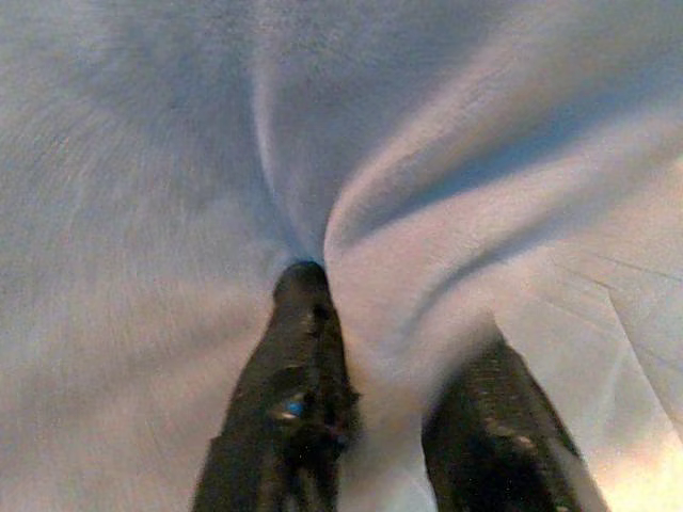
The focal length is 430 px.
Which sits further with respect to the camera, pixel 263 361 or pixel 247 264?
pixel 247 264

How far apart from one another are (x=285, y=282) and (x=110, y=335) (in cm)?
4.5

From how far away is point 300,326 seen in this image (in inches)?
2.69

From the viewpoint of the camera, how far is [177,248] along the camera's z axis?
0.093 m

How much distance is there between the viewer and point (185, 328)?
0.094m

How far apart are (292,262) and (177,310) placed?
29mm

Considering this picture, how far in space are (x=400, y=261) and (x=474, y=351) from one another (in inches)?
0.73

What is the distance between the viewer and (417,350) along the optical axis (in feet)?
0.210

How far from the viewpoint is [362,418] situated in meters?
0.071

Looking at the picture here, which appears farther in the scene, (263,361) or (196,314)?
(196,314)

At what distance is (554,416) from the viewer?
2.75 inches

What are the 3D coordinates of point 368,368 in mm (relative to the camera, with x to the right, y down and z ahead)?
(4, 18, 69)

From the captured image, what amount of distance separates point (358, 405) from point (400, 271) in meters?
0.022

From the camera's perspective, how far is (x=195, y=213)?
9.1 cm

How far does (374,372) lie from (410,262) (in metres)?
0.018

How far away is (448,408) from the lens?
6.1 centimetres

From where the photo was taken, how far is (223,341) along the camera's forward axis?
9.3 cm

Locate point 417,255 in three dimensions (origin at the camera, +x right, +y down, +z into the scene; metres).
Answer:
(0.012, 0.000, 0.065)

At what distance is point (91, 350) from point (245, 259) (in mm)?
38

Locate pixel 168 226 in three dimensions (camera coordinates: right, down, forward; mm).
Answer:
(-36, -5, 91)
